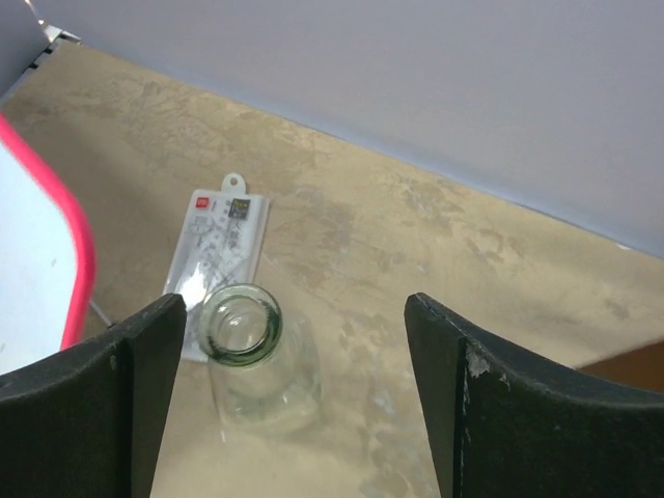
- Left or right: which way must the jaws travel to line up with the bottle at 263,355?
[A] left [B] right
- A
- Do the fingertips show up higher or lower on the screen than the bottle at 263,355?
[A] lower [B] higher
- B
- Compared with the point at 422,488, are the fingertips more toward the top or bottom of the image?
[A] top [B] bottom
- A
